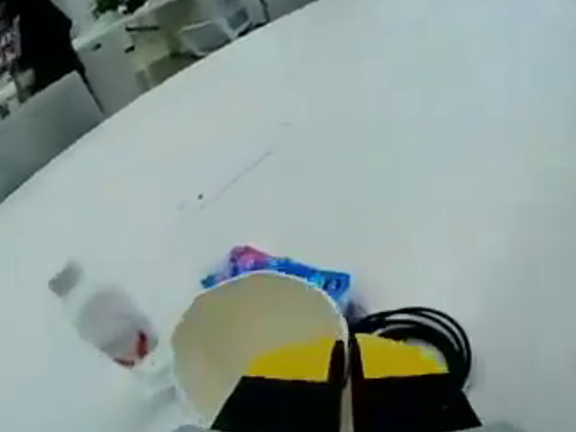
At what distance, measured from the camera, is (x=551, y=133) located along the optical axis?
1.439ft

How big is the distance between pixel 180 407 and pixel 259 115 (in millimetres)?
529

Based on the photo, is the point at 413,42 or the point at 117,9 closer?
the point at 413,42

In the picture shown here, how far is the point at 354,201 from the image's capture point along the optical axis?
468 millimetres

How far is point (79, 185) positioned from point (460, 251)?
28.55 inches

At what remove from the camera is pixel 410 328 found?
12.24 inches

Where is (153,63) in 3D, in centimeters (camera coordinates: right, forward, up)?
(-167.3, 409.6, 175.6)

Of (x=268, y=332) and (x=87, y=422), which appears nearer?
(x=268, y=332)

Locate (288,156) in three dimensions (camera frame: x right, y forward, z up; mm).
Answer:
(-1, 573, 90)

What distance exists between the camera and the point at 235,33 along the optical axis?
244.9cm

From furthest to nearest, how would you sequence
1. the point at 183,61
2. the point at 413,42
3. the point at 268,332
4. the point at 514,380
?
the point at 183,61
the point at 413,42
the point at 514,380
the point at 268,332

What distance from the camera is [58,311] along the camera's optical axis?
479mm

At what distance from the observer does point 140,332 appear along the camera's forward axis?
0.305m

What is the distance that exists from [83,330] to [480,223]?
40.6 centimetres

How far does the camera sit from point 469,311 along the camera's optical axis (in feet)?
1.045

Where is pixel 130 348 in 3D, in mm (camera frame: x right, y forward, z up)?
(-139, 297, -117)

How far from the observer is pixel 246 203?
1.722 ft

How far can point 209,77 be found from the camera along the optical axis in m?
0.928

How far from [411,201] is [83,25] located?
578.4cm

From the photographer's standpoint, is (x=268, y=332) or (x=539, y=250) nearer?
(x=268, y=332)

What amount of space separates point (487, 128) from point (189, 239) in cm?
45.4

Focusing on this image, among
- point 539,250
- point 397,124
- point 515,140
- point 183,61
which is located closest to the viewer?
point 539,250

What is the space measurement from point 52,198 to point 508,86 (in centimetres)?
94.5
